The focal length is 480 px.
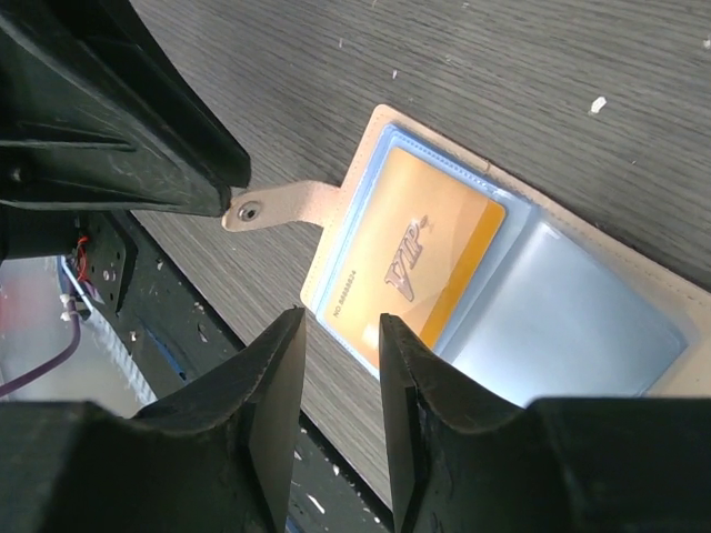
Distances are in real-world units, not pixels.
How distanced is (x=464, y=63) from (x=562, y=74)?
3.6cm

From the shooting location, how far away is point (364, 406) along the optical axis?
0.23m

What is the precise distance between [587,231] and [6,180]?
0.19 metres

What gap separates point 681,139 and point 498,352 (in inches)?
3.34

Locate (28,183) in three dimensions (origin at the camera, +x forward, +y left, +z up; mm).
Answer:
(169, 118, 30)

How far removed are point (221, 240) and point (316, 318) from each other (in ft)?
0.29

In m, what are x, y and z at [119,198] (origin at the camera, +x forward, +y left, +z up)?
(0.171, 0.085, 0.025)

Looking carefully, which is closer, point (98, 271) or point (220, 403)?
point (220, 403)

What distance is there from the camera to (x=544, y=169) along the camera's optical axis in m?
0.16

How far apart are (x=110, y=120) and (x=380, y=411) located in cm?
16.1

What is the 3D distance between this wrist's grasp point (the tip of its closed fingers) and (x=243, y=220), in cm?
7.6

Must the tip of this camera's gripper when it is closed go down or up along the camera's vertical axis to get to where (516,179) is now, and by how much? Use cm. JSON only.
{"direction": "up", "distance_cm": 4.7}

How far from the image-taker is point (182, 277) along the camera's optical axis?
331 millimetres

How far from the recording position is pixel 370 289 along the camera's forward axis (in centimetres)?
20.2

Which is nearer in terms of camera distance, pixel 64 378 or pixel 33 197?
pixel 33 197

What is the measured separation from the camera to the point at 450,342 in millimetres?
181

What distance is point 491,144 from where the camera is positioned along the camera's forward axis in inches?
6.78

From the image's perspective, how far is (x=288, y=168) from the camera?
0.799 feet

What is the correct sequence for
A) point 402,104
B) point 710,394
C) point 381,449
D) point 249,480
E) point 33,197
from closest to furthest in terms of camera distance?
1. point 249,480
2. point 710,394
3. point 33,197
4. point 402,104
5. point 381,449

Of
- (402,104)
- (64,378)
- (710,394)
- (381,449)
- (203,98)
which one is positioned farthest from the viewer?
(64,378)

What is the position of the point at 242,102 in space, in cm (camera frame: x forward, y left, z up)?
(26.2, 6.2, 9.0)

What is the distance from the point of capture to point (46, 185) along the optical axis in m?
0.17

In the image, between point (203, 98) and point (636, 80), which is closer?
point (636, 80)

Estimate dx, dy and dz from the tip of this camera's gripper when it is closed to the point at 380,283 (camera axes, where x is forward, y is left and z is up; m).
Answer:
(0.049, -0.016, 0.010)

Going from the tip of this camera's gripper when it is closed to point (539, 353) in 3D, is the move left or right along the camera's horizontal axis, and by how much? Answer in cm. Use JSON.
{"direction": "right", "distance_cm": 6.6}

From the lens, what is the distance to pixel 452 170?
0.565ft
